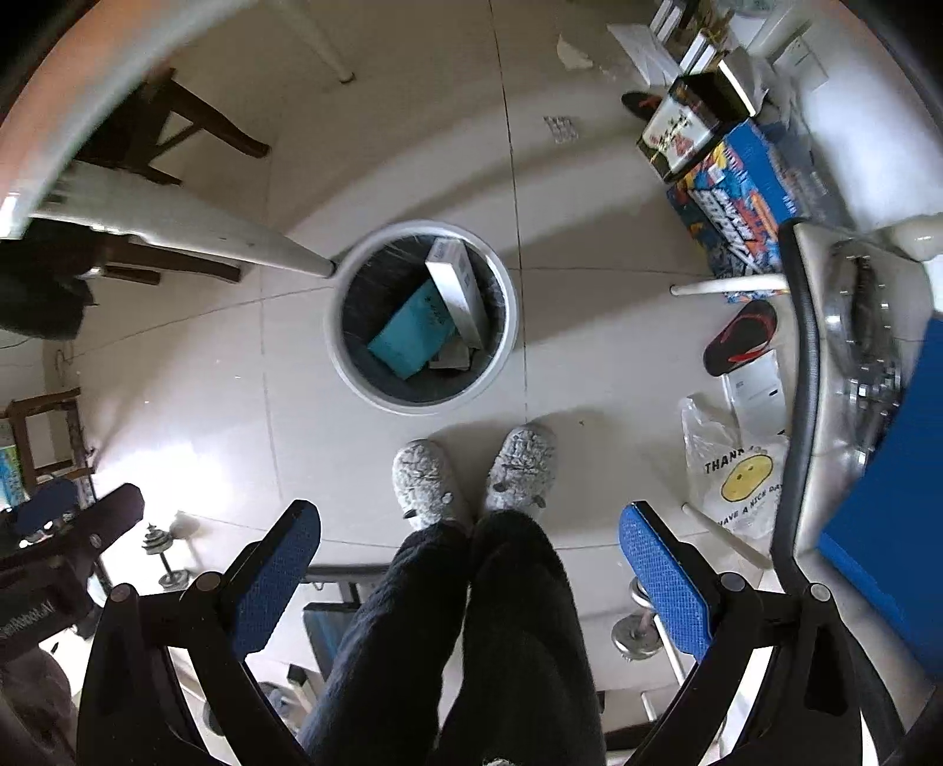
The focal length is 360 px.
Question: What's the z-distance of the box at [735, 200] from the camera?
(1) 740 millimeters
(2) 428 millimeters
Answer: (2) 428 millimeters

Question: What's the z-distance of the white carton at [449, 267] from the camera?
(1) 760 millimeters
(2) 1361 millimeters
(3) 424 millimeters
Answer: (3) 424 millimeters

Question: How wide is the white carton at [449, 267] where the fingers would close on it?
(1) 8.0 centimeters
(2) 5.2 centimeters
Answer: (2) 5.2 centimeters

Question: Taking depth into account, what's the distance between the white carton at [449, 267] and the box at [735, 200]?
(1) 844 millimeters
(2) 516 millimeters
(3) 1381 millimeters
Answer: (2) 516 millimeters

